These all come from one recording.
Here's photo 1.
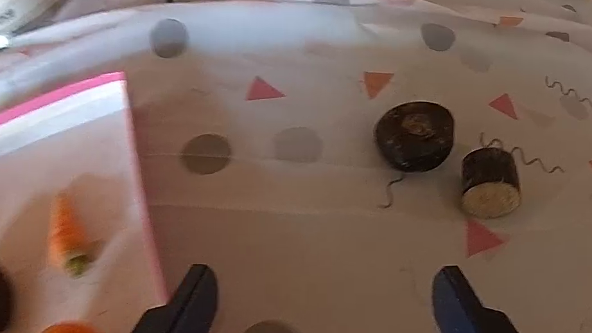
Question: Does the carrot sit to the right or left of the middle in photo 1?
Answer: Left

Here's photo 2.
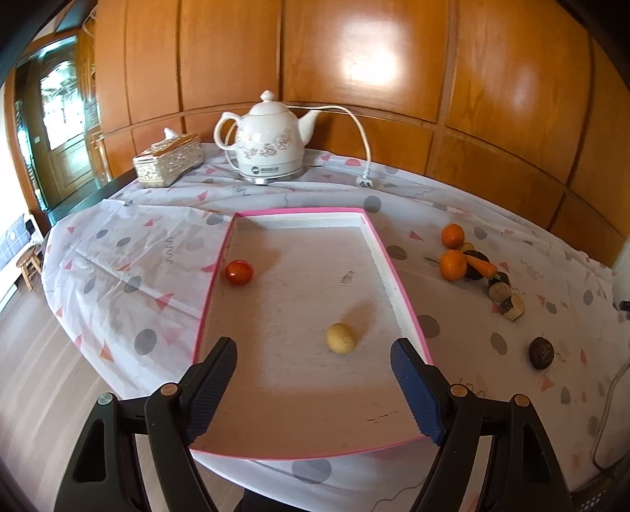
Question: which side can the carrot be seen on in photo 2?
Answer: Right

